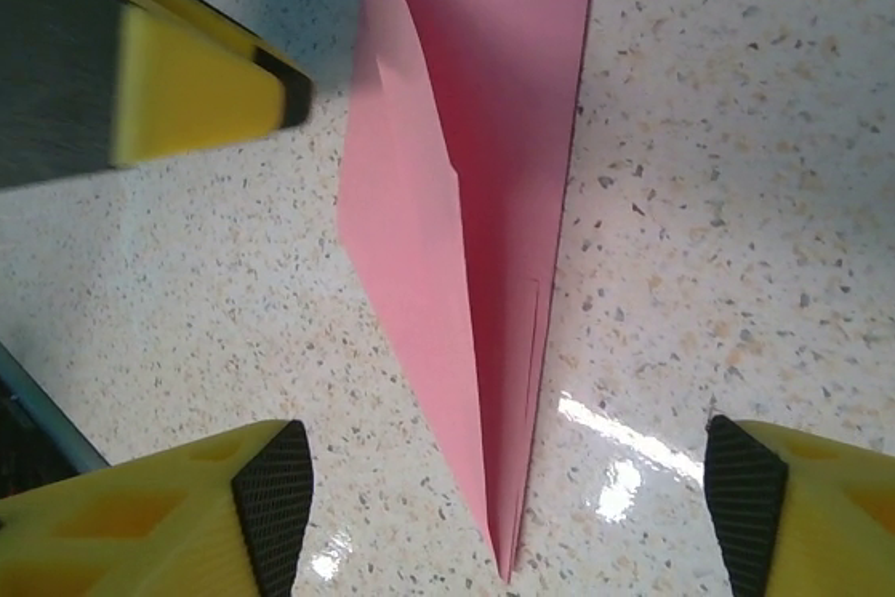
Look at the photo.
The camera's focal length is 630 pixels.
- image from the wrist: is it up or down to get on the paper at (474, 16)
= up
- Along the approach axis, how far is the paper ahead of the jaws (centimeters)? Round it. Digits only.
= 13
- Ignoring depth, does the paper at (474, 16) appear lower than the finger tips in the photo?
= no
